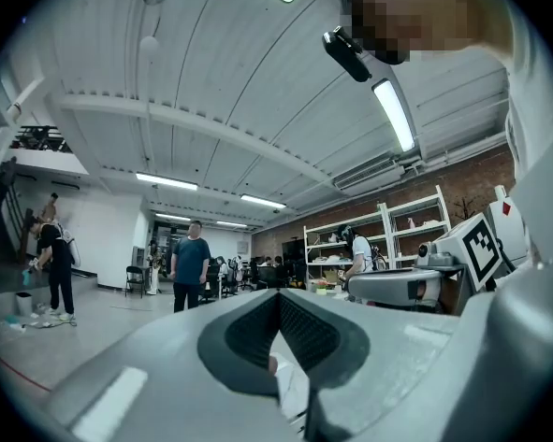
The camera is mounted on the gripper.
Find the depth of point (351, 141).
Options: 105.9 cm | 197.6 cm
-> 197.6 cm
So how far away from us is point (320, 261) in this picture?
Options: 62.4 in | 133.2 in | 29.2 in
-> 133.2 in
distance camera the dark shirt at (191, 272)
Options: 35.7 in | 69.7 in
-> 69.7 in
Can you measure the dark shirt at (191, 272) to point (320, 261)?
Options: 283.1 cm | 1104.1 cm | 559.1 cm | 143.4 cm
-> 283.1 cm
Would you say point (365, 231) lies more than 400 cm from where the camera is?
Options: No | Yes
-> No
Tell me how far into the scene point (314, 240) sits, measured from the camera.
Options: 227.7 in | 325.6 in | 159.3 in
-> 159.3 in
